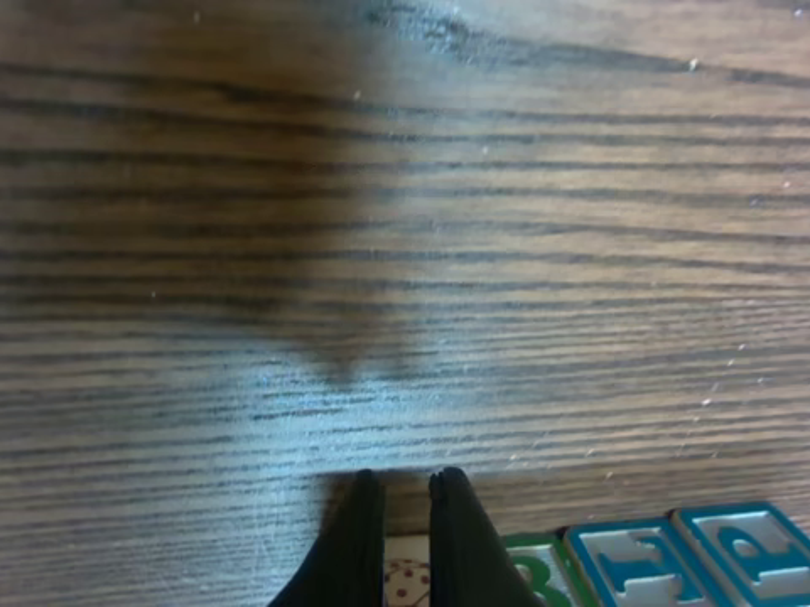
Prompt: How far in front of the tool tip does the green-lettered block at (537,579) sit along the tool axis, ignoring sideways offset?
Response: Estimated 0.6 in.

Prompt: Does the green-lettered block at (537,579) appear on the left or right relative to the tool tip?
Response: For the green-lettered block at (537,579), it's right.

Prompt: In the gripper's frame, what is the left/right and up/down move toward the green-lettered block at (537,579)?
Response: The gripper should go 1.3 in to the right and 1.6 in down.

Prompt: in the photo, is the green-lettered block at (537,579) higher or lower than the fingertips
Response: The green-lettered block at (537,579) is lower in the photo.

